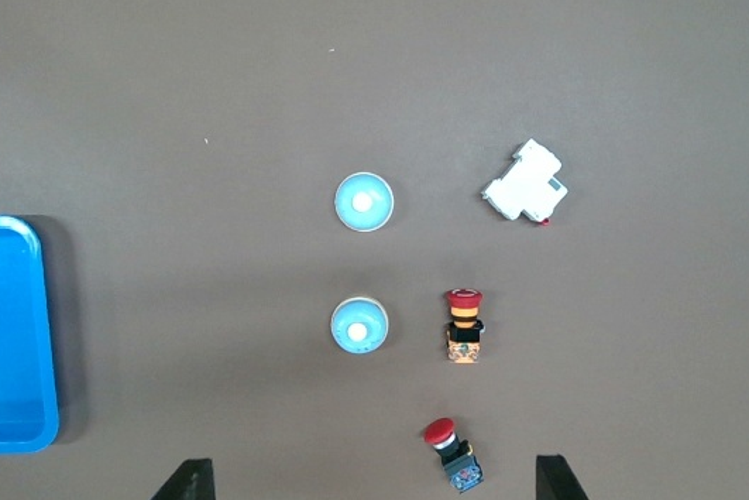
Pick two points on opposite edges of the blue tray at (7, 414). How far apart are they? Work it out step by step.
Real size ≈ 26.2 cm
Edges: (7, 216), (7, 452)
Apparent size = 452 - 216 = 236 px
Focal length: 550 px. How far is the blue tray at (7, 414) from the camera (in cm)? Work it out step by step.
Distance from the camera = focal length × real size / apparent size = 550 × 26.2 / 236 = 61.1 cm
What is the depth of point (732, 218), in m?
0.602
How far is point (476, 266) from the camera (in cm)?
60.9
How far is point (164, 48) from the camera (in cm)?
57.9
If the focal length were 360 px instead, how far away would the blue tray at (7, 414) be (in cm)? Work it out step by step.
Distance from the camera = focal length × real size / apparent size = 360 × 26.2 / 236 = 40.0 cm
